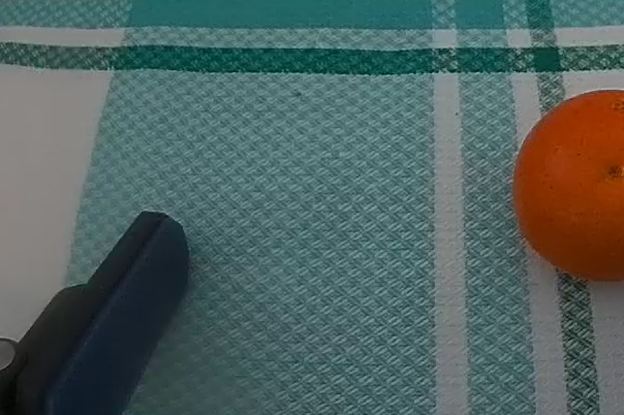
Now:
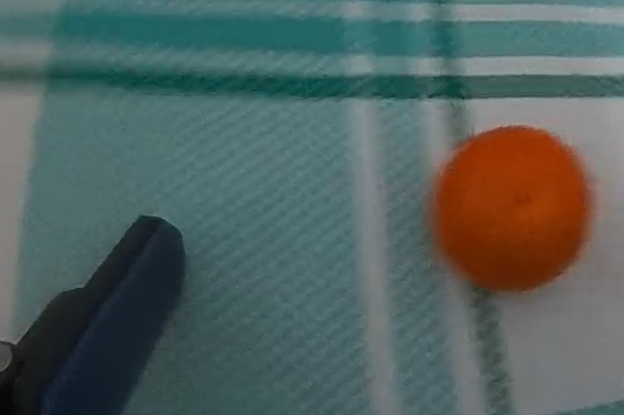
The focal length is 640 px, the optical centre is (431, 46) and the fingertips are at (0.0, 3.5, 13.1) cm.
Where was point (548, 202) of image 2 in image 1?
out of view
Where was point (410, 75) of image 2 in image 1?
[499, 48]
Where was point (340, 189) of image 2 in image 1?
[416, 169]
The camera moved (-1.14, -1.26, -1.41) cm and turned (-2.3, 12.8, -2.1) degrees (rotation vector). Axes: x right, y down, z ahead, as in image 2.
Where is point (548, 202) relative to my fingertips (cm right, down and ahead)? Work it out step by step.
Same point in image 1: out of view, so can't triangulate
Estimated depth ≈ 11.8 cm
Right of the camera = (x − centre x) × depth / focal length = (548 − 431) × 11.8 / 640 = 2.2 cm
Down from the camera = (y − centre y) × depth / focal length = (202 − 46) × 11.8 / 640 = 2.9 cm
Offset = (right, down, depth) − fingertips = (2.2, 2.9, 11.8) − (0.0, 3.5, 13.1) = (2.2, -0.6, -1.3) cm
If I closed now, would that point be between the fingertips? maybe
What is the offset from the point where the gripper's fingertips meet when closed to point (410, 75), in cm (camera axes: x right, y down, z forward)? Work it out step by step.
Same point in image 1: (499, 48)
Lens distortion: small
Corrected for the turn = (499, 48) rotated by (2.3, -12.8, 2.1) degrees = (356, 22)
Disparity in x = 356 − 410 = -54 px
Pixels from centre = 356 − 431 = -75 px
Depth = (focal length × move right − pixels from centre × move ahead) / disparity = (640 × (-1.14) − (-75) × (-1.41)) / (-54) = (-729.6 − 105.75) / (-54) = -835.35 / (-54) = 15.5 cm
Right of the camera = (x − centre x) × depth / focal length = (410 − 431) × 15.5 / 640 = -0.5 cm
Down from the camera = (y − centre y) × depth / focal length = (75 − 46) × 15.5 / 640 = 0.7 cm
Offset = (right, down, depth) − fingertips = (-0.5, 0.7, 15.5) − (0.0, 3.5, 13.1) = (-0.5, -2.8, 2.4) cm
If I closed now, would that point be between the fingertips? no
